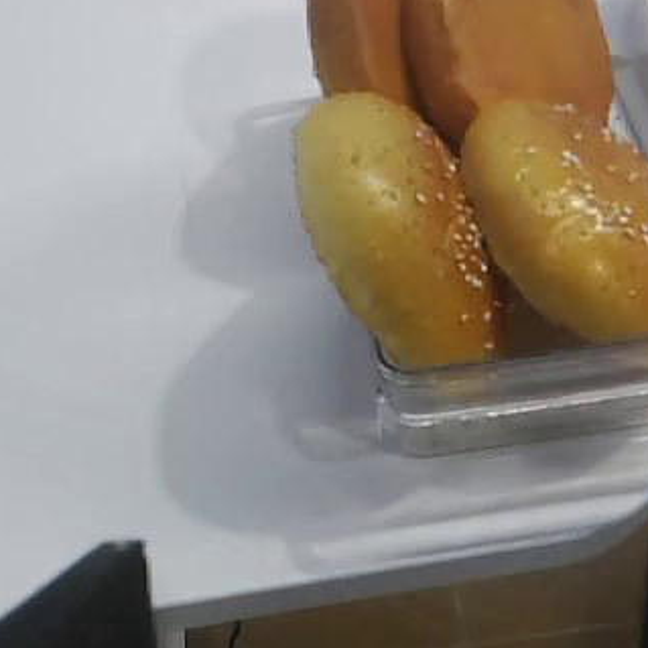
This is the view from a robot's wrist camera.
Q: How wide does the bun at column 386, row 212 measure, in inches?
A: 1.6 inches
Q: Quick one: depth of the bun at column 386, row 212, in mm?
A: 255 millimetres
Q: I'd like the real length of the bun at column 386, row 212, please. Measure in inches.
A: 3.0 inches
